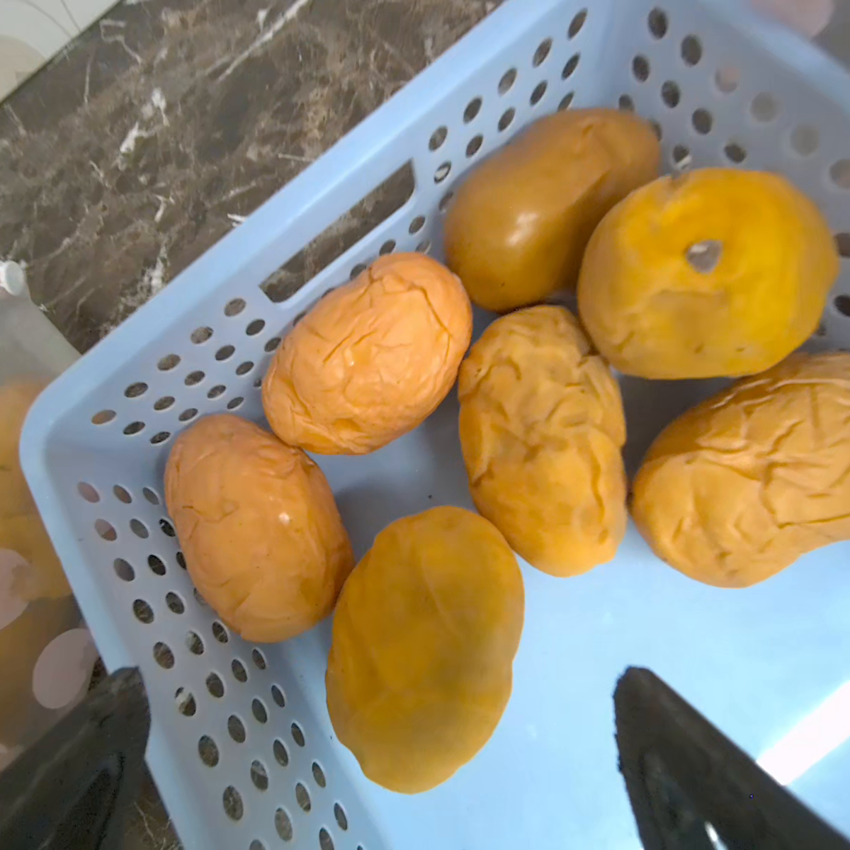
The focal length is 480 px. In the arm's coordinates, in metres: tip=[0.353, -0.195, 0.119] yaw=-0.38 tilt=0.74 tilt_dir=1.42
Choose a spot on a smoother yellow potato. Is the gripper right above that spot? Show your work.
Smoother yellow potato: pixel (428, 615)
Where the gripper would land: (418, 646)
Offset right in the picture: about 0.004 m
Offset up in the picture: about 0.008 m
Picture right, in the arm's axes = (cos(yaw), sin(yaw)) = (cos(-0.38), sin(-0.38)) = (0.929, -0.371)
Picture up, in the arm's axes = (-sin(yaw), cos(yaw)) = (0.371, 0.929)
Move = offset right * picture right + offset up * picture up = 0.004 * (0.929, -0.371) + 0.008 * (0.371, 0.929) = (0.007, 0.006) m
New position = tip + move = (0.353, -0.195) + (0.007, 0.006) = (0.360, -0.189) m
Length of the move = sqrt(0.007^2 + 0.006^2) = 0.009 m
Lined up (within 0.02 m)? 0.009 < 0.02, so yes
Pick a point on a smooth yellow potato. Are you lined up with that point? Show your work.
Smooth yellow potato: pixel (363, 370)
Where the gripper would land: (418, 646)
Offset right in the picture: about -0.017 m
Offset up in the picture: about 0.083 m
Picture right, in the arm's axes = (cos(yaw), sin(yaw)) = (cos(-0.38), sin(-0.38)) = (0.929, -0.371)
Picture up, in the arm's axes = (-sin(yaw), cos(yaw)) = (0.371, 0.929)
Move = offset right * picture right + offset up * picture up = -0.017 * (0.929, -0.371) + 0.083 * (0.371, 0.929) = (0.015, 0.083) m
New position = tip + move = (0.353, -0.195) + (0.015, 0.083) = (0.368, -0.112) m
Length of the move = sqrt(0.015^2 + 0.083^2) = 0.084 m
Lined up (within 0.02 m)? 0.084 >= 0.02, so no
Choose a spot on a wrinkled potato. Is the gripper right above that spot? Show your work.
Wrinkled potato: pixel (542, 414)
Where the gripper would land: (418, 646)
Offset right in the picture: about 0.042 m
Offset up in the picture: about 0.065 m
Picture right, in the arm's axes = (cos(yaw), sin(yaw)) = (cos(-0.38), sin(-0.38)) = (0.929, -0.371)
Picture up, in the arm's axes = (-sin(yaw), cos(yaw)) = (0.371, 0.929)
Move = offset right * picture right + offset up * picture up = 0.042 * (0.929, -0.371) + 0.065 * (0.371, 0.929) = (0.063, 0.045) m
New position = tip + move = (0.353, -0.195) + (0.063, 0.045) = (0.416, -0.150) m
Length of the move = sqrt(0.063^2 + 0.045^2) = 0.077 m
Lined up (within 0.02 m)? 0.077 >= 0.02, so no
